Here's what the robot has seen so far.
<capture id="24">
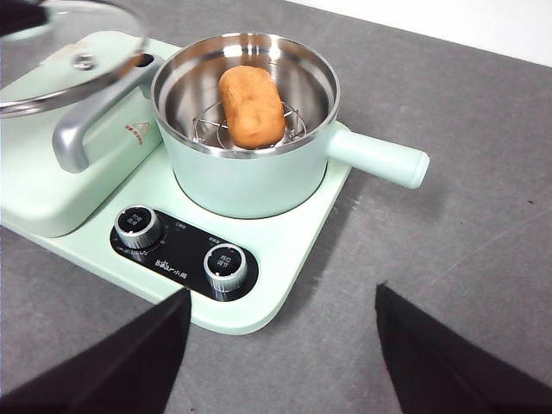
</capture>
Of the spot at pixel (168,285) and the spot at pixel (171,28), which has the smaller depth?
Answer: the spot at pixel (168,285)
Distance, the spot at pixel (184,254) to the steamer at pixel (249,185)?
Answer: around 8.0 centimetres
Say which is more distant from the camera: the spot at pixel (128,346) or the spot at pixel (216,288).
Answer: the spot at pixel (216,288)
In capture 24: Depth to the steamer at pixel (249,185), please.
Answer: around 31.2 centimetres
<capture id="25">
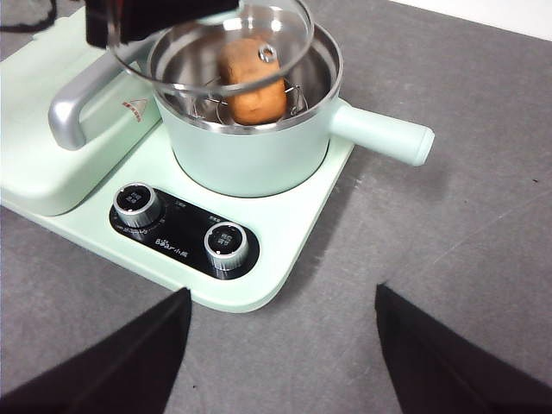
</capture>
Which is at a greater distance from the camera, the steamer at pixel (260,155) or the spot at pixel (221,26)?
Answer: the spot at pixel (221,26)
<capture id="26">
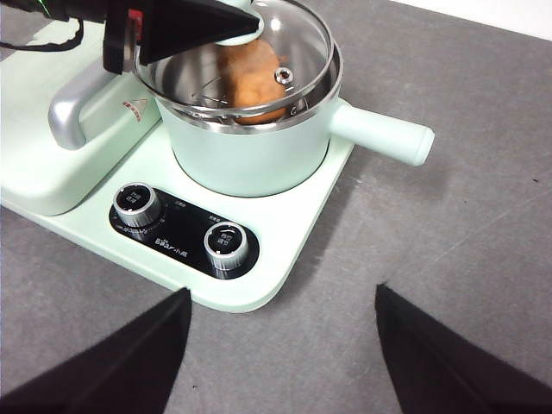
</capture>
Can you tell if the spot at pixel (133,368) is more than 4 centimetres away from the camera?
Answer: yes
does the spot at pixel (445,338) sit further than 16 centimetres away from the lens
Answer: no
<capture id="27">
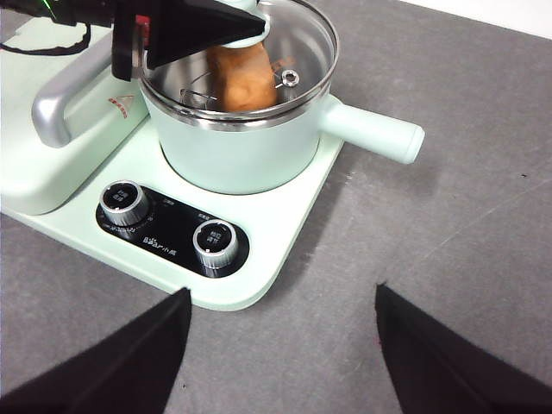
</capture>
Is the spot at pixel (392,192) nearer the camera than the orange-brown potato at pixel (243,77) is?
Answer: no
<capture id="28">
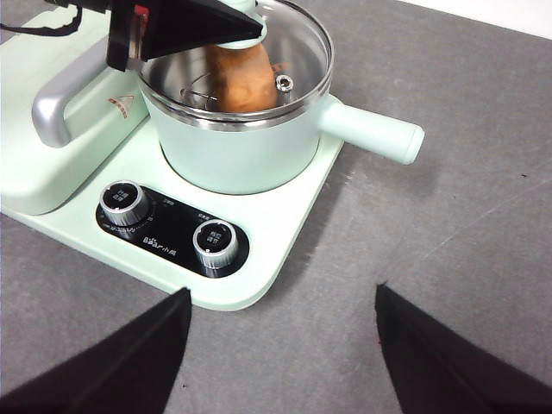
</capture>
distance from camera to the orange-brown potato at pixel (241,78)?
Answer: around 30.7 centimetres
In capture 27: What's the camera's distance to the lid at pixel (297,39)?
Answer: around 33.1 centimetres
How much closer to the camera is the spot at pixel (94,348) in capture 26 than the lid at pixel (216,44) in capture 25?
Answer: 26.6 centimetres
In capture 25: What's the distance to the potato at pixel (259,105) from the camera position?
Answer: around 31.5 centimetres
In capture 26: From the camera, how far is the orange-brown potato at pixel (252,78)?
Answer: around 31.1 centimetres
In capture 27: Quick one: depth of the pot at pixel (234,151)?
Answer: around 29.2 centimetres
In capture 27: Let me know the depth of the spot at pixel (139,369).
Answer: around 8.7 centimetres
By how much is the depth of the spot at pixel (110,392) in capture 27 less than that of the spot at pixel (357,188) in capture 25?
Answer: 34.9 centimetres
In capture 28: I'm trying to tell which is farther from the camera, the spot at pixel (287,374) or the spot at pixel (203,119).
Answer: the spot at pixel (287,374)
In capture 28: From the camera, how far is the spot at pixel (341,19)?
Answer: around 60.0 centimetres
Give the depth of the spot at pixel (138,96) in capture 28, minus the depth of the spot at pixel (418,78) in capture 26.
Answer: -16.8 centimetres
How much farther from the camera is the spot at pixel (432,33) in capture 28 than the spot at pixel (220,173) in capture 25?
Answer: 26.3 centimetres
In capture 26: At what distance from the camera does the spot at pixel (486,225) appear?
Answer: around 39.9 centimetres
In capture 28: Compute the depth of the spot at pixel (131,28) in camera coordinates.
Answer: around 25.0 centimetres
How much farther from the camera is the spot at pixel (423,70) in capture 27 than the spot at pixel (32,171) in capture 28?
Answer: 23.1 centimetres
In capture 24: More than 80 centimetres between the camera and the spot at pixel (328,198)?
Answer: no
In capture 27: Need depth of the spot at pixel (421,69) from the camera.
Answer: around 53.6 centimetres
